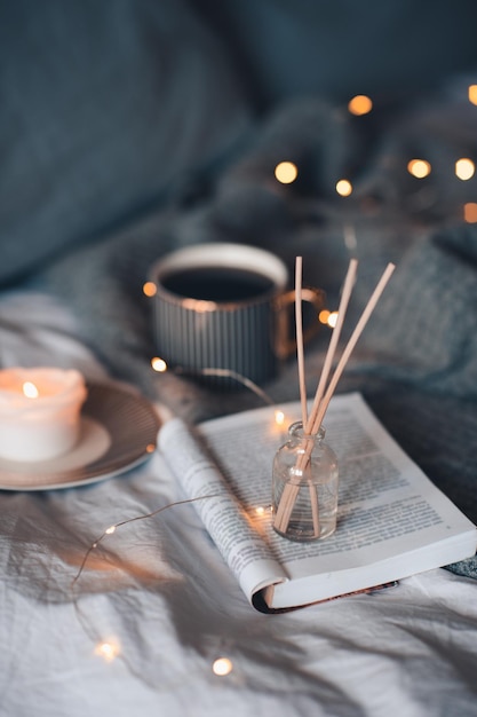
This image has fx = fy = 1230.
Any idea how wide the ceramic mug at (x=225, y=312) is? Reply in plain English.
Something like 90 millimeters.
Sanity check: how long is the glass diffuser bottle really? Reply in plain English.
Estimated 63 millimeters.
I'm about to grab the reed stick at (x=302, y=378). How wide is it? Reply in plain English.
Best guess: 3 millimeters.
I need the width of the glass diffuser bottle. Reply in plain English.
Somewhere near 35 millimeters.
